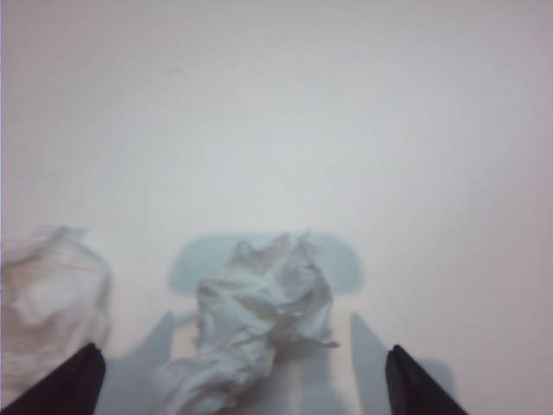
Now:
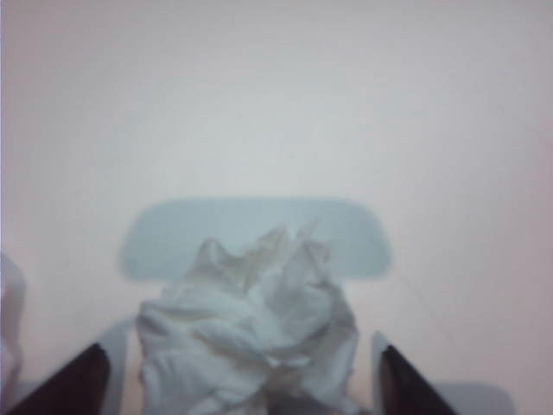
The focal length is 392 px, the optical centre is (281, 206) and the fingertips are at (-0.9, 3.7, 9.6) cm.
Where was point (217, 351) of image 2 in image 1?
[246, 307]
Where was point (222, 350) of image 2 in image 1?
[249, 307]
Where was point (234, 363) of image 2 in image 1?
[257, 314]
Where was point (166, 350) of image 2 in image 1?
[217, 305]
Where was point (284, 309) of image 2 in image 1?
[287, 282]
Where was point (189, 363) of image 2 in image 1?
[230, 312]
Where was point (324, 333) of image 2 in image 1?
[310, 298]
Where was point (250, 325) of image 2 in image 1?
[266, 290]
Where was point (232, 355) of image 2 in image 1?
[255, 309]
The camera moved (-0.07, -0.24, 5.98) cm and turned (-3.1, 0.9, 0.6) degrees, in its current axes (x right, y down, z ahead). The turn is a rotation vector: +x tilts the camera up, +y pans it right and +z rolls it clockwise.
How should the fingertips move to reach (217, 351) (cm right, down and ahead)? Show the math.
Match in image 1: (246, 307)
Lens distortion: small
Corrected for the turn = (246, 307) rotated by (3.1, -0.9, -0.6) degrees = (241, 285)
Disparity in y = 285 - 351 = -66 px
Pixels from centre = 285 - 206 = 79 px
Depth = (focal length · move down - pixels from centre · move ahead) / disparity = (392 · (-0.24) - 79 · 5.98) / (-66) = (-94.08 - 472.42) / (-66) = -566.5 / (-66) = 8.6 cm
Right of the camera = (x - centre x) · depth / focal length = (217 - 281) · 8.6 / 392 = -1.4 cm
Down from the camera = (y - centre y) · depth / focal length = (351 - 206) · 8.6 / 392 = 3.2 cm
From the fingertips = (right, down, depth) - fingertips = (-1.4, 3.2, 8.6) - (-0.9, 3.7, 9.6) = (-0.5, -0.5, -1.0) cm
Would closing now pinch that exact spot? yes
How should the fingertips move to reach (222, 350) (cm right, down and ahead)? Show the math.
Match in image 1: (249, 307)
Lens distortion: small
Corrected for the turn = (249, 307) rotated by (3.1, -0.9, -0.6) degrees = (244, 285)
Disparity in y = 285 - 350 = -65 px
Pixels from centre = 285 - 206 = 79 px
Depth = (focal length · move down - pixels from centre · move ahead) / disparity = (392 · (-0.24) - 79 · 5.98) / (-65) = (-94.08 - 472.42) / (-65) = -566.5 / (-65) = 8.7 cm
Right of the camera = (x - centre x) · depth / focal length = (222 - 281) · 8.7 / 392 = -1.3 cm
Down from the camera = (y - centre y) · depth / focal length = (350 - 206) · 8.7 / 392 = 3.2 cm
From the fingertips = (right, down, depth) - fingertips = (-1.3, 3.2, 8.7) - (-0.9, 3.7, 9.6) = (-0.4, -0.5, -0.9) cm
Would closing now pinch that exact spot? yes
